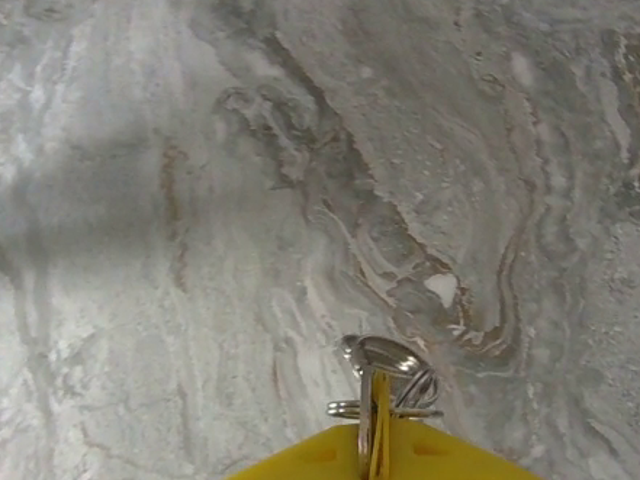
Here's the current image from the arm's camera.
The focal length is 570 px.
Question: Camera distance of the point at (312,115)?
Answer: 413 mm

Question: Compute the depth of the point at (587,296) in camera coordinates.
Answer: 321 mm

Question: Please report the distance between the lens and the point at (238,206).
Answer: 389 mm

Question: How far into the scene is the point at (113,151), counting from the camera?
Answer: 429 mm

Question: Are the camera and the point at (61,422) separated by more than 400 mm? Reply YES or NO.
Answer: NO

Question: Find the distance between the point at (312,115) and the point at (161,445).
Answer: 239 mm

